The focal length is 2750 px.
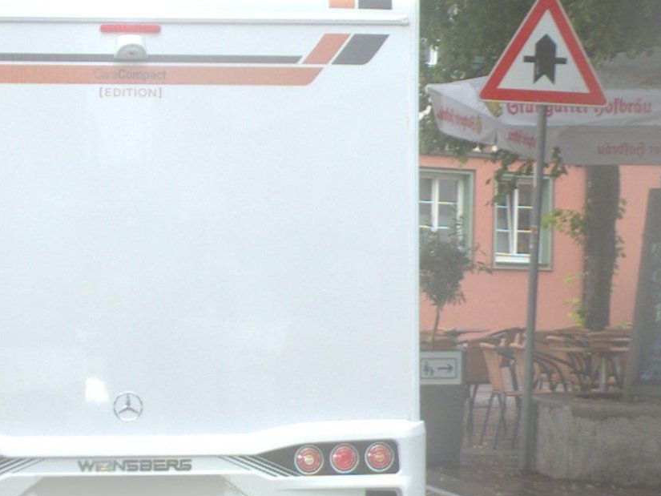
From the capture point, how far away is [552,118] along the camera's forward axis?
62.2 feet

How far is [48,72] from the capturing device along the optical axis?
10.00 m

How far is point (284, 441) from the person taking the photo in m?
10.1

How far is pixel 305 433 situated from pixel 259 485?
0.87ft

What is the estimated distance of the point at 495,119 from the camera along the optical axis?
2014 centimetres

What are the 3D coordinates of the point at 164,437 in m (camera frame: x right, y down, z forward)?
(-0.61, 0.69, 10.04)

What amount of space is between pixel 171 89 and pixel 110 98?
8.8 inches

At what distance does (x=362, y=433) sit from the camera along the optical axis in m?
10.2

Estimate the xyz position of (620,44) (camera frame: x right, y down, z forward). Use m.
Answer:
(2.03, -1.42, 19.21)

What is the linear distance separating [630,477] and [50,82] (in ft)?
24.0

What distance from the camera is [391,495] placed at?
33.0ft

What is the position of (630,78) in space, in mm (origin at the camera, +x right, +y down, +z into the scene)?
(1856, -1046, 16972)

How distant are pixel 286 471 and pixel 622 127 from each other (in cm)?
916

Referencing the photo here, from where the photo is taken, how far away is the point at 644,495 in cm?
1612

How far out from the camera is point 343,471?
10.1 metres

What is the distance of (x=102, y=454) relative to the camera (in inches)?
393
